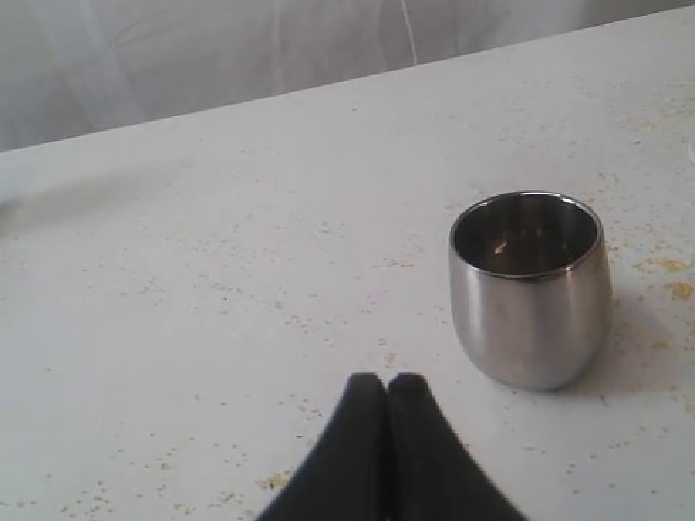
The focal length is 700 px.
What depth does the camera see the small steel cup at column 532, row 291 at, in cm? Close to 28.0 cm.
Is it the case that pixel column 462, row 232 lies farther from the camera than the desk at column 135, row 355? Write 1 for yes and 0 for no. 0
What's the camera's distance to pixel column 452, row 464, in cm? Close to 8.7 cm.
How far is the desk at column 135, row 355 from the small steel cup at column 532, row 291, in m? The distance is about 0.233 m.
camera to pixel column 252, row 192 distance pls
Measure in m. That's 0.545 m.
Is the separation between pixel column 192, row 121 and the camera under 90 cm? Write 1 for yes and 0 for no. 1
